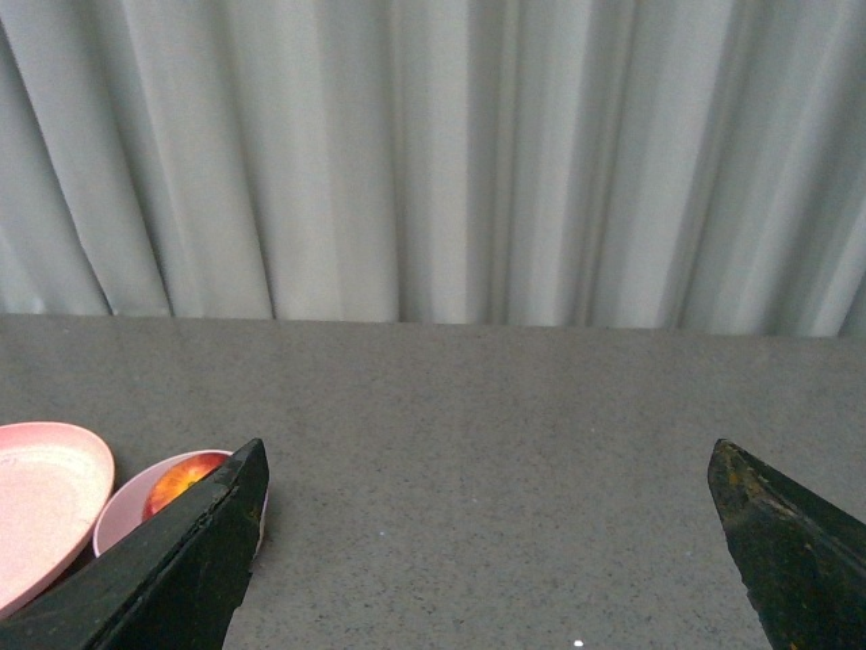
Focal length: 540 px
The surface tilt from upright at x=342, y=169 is 4°.
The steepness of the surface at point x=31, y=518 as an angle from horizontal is 1°.
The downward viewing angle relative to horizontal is 29°.
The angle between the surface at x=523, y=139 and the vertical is 1°.
